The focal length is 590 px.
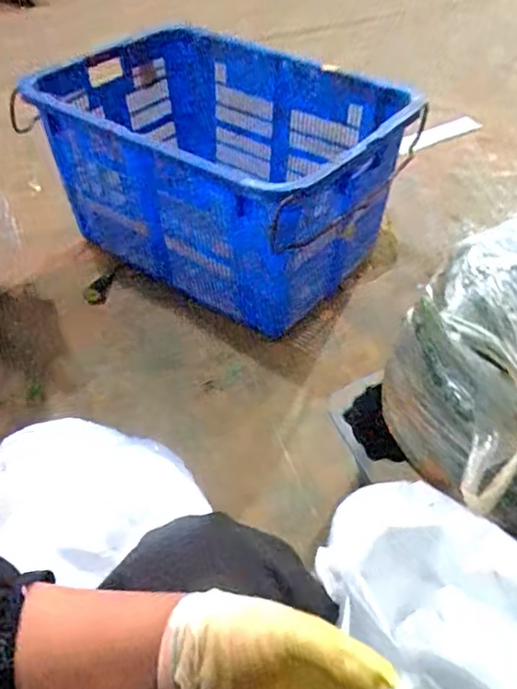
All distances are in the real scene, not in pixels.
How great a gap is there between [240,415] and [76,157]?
599 millimetres

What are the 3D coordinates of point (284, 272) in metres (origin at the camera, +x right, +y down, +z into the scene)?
(0.048, -0.135, 1.113)

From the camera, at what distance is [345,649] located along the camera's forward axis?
0.985 feet

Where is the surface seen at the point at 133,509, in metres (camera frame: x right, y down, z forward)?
(-0.157, 0.208, 0.742)

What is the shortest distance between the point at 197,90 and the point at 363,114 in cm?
39.2

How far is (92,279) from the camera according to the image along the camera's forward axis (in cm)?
122.2

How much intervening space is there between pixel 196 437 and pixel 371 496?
0.381 m

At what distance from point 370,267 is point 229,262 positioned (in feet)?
1.111

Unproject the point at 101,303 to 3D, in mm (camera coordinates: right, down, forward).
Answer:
(-316, -83, 1203)

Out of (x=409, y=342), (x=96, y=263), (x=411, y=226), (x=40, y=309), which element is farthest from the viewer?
(x=411, y=226)

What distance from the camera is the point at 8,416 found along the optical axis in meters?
1.038

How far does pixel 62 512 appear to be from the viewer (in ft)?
2.446

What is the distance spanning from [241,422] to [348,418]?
26.8 cm

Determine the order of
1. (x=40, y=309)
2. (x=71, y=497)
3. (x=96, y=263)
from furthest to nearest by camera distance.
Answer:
(x=96, y=263), (x=40, y=309), (x=71, y=497)

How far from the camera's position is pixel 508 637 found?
604 mm

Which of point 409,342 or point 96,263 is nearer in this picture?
point 409,342

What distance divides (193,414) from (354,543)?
0.460 meters

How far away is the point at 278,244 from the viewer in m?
1.040

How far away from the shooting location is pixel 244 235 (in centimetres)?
107.6

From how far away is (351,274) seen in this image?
123.7cm

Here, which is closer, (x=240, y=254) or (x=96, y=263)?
(x=240, y=254)

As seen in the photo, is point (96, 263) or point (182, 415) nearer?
point (182, 415)

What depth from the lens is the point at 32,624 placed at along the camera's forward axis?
33.9cm
